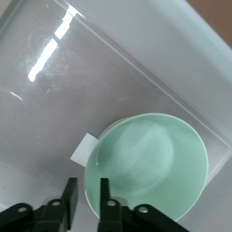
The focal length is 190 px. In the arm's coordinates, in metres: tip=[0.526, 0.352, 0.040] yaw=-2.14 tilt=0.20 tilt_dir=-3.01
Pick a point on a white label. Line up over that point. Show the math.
White label: pixel (83, 150)
Spot straight below the gripper: (88, 182)
Error right in the picture ~ -0.002 m
Error up in the picture ~ 0.016 m
Picture right, in the arm's axes = (cos(yaw), sin(yaw)) = (cos(-2.14), sin(-2.14)) = (-0.539, -0.842)
Picture up, in the arm's axes = (-sin(yaw), cos(yaw)) = (0.842, -0.539)
Move = error right * picture right + error up * picture up = -0.002 * (-0.539, -0.842) + 0.016 * (0.842, -0.539) = (0.015, -0.007) m
Goal = tip + move = (0.526, 0.352) + (0.015, -0.007) = (0.541, 0.345) m
Distance to move = sqrt(0.015**2 + (-0.007)**2) = 0.017 m
Lined up before moving (within 0.02 m)? 0.017 < 0.02, so yes
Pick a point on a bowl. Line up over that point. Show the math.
Bowl: pixel (152, 165)
Spot straight below the gripper: (88, 182)
Error right in the picture ~ 0.078 m
Error up in the picture ~ -0.008 m (measured in the arm's xy plane; from this camera angle, the point appears above the landing spot)
Picture right, in the arm's axes = (cos(yaw), sin(yaw)) = (cos(-2.14), sin(-2.14)) = (-0.539, -0.842)
Picture up, in the arm's axes = (-sin(yaw), cos(yaw)) = (0.842, -0.539)
Move = error right * picture right + error up * picture up = 0.078 * (-0.539, -0.842) + (-0.008) * (0.842, -0.539) = (-0.049, -0.061) m
Goal = tip + move = (0.526, 0.352) + (-0.049, -0.061) = (0.477, 0.291) m
Distance to move = sqrt((-0.049)**2 + (-0.061)**2) = 0.078 m
Lined up before moving (within 0.02 m)? 0.078 >= 0.02, so no
